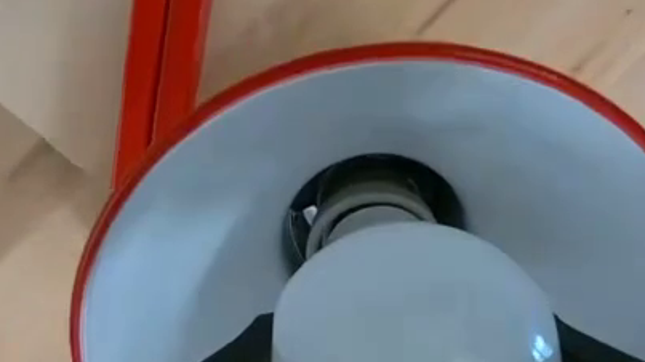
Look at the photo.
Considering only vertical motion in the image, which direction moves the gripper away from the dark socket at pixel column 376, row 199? down
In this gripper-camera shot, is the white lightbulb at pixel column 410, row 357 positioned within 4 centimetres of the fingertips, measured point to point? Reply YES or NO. YES
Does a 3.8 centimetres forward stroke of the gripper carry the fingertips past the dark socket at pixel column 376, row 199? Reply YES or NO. YES
